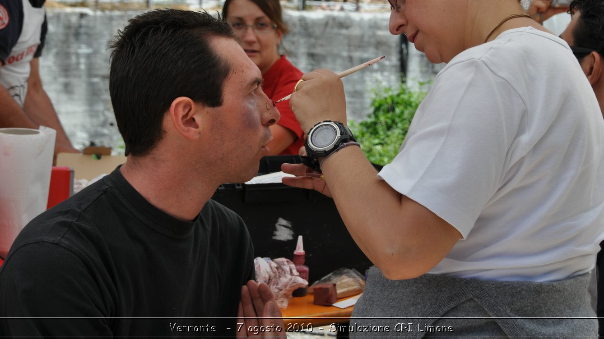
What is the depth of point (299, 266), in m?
2.23
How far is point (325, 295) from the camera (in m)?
2.18
